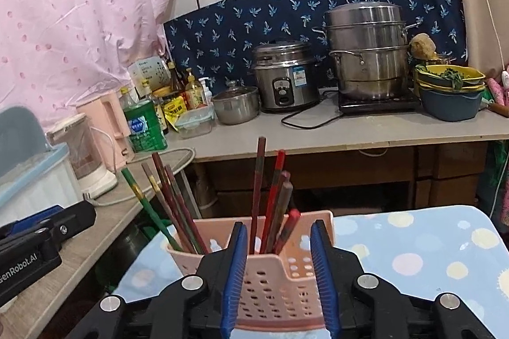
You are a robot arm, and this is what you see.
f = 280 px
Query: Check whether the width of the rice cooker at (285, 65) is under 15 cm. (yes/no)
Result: No
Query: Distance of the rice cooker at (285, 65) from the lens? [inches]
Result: Approx. 37.4 in
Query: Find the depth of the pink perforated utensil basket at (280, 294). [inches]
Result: Approx. 11.0 in
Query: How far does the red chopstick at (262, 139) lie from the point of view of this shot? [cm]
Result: Approx. 30.3 cm
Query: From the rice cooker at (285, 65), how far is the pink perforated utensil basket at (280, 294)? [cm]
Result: Approx. 83.4 cm
